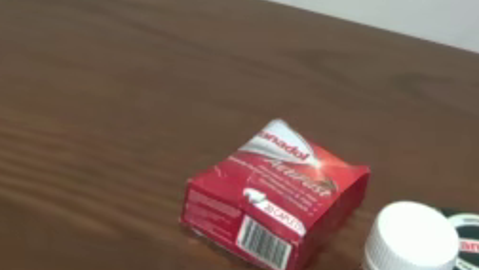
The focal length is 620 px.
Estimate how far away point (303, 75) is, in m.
0.511
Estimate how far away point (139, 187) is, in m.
0.360
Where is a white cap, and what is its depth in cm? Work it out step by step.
Pixel: (415, 238)
Edges: (368, 236), (451, 269)
Size in pixels = sqrt((451 - 368)**2 + (269 - 236)**2) = 89 px
True size ~ 2.9 cm
Depth = focal length * true size / size in pixels = 620 * 2.9 / 89 = 20.2 cm
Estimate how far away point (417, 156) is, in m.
0.446
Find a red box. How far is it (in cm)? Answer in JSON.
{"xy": [270, 200], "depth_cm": 31.8}
